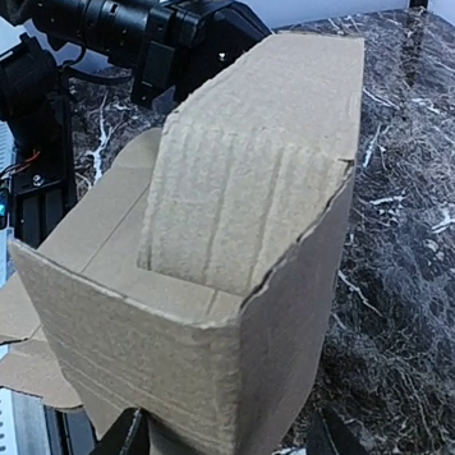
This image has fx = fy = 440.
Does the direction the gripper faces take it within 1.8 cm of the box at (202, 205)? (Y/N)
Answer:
N
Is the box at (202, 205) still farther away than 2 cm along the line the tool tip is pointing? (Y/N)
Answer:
Y
